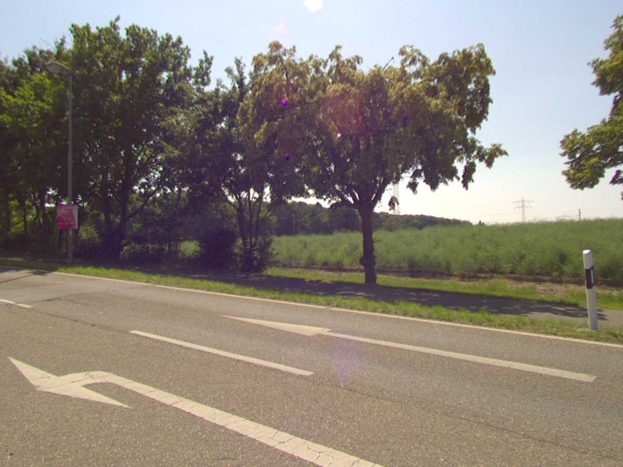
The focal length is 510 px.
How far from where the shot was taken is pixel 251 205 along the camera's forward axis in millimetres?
19612

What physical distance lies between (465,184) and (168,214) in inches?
500

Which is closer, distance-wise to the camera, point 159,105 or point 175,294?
point 175,294

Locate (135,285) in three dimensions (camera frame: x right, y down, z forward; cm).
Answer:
(-401, 116, 1156)

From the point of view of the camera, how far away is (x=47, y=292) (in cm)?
1031

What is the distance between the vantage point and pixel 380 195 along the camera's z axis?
1584 centimetres

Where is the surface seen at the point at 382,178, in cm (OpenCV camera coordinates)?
(201, -154, 1462)

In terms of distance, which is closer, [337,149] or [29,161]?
[337,149]

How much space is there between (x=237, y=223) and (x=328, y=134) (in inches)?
258

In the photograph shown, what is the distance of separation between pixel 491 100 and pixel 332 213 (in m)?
5.60

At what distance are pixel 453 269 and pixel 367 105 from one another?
11.1 metres

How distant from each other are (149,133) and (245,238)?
29.3 feet

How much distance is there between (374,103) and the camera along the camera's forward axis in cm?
1325

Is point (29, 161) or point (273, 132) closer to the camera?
point (273, 132)

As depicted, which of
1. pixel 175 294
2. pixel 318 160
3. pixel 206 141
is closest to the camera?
pixel 175 294

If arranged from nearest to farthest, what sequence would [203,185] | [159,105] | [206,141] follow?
[203,185], [206,141], [159,105]

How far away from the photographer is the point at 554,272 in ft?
64.0

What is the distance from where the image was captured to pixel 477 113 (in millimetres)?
15013

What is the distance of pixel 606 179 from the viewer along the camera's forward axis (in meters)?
11.0

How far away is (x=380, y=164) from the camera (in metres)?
14.8

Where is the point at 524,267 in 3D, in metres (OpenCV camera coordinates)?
(8.85, 1.37, 22.02)

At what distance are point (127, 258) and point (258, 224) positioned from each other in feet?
21.3

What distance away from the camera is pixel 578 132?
11.5 metres
